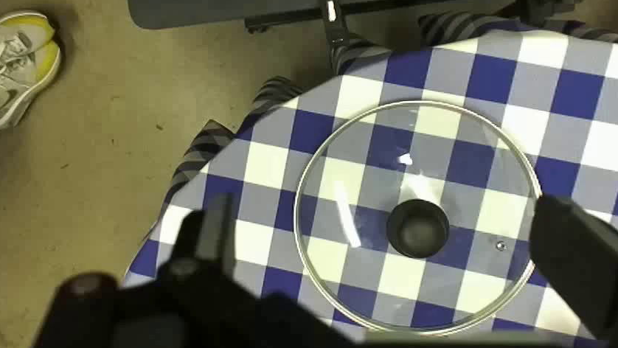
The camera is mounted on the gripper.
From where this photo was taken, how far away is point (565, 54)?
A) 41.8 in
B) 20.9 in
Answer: B
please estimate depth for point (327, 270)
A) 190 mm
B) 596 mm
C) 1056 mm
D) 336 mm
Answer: B
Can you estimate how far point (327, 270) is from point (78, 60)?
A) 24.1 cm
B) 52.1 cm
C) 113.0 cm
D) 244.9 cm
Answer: C
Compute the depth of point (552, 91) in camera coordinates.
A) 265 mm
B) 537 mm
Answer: B
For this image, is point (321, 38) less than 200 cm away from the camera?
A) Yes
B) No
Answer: A
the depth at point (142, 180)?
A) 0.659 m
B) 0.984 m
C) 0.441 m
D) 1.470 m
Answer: D
